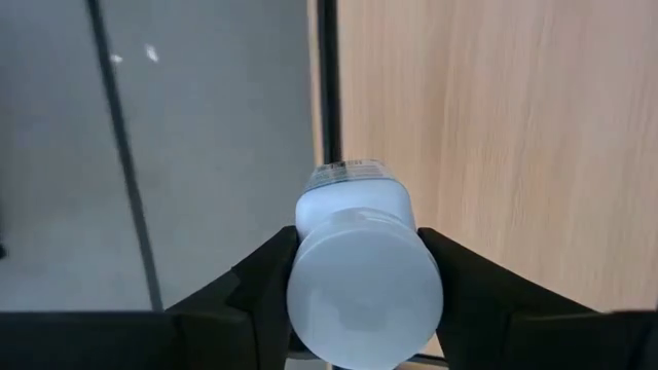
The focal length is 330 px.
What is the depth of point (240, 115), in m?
1.22
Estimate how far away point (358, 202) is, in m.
0.10
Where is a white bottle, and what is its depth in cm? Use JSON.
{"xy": [362, 269], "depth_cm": 7.8}
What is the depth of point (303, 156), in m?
1.20
